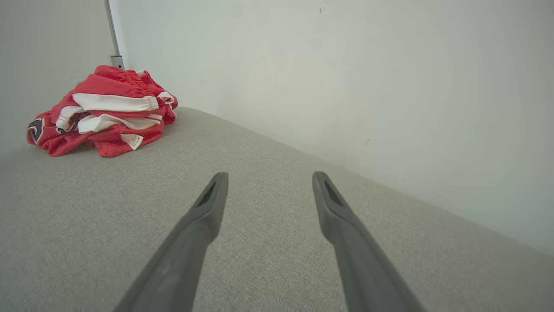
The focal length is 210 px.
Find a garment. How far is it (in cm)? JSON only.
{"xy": [104, 112], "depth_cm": 30.4}
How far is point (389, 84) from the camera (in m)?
0.419
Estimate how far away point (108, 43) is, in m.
0.860
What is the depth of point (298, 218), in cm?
23.9
